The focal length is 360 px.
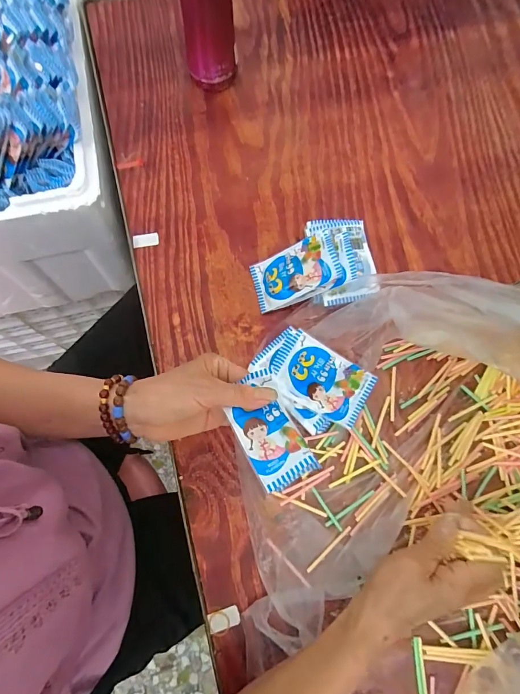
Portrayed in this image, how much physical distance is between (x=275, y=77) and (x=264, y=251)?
0.28 meters

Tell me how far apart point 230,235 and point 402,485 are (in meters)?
0.36

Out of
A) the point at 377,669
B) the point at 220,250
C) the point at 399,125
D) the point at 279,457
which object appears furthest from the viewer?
the point at 399,125

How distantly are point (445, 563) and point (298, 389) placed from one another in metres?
0.20

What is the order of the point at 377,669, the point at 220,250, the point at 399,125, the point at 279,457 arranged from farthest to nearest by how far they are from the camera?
the point at 399,125, the point at 220,250, the point at 377,669, the point at 279,457

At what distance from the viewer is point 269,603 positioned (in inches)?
13.57

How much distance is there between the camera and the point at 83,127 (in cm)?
50.0

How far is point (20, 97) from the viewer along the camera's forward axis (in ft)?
1.57

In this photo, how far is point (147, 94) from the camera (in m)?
0.54

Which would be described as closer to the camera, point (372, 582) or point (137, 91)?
point (372, 582)

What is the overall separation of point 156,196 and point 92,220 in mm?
90

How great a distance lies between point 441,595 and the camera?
288 millimetres

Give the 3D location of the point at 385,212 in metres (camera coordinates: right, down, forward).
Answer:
(0.164, -0.175, 0.491)

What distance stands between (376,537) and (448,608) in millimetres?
86

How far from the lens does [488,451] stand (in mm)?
399

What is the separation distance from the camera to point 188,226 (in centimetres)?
48.1

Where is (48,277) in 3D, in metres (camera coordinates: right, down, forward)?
(-0.332, -0.108, 0.572)

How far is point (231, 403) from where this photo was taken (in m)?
0.31

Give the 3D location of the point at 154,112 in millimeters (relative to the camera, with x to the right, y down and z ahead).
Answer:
(-150, -332, 536)

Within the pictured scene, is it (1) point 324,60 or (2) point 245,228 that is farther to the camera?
(1) point 324,60

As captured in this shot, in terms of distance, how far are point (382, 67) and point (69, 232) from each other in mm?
517

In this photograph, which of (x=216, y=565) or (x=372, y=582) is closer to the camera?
(x=372, y=582)

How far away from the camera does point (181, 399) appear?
0.30 m
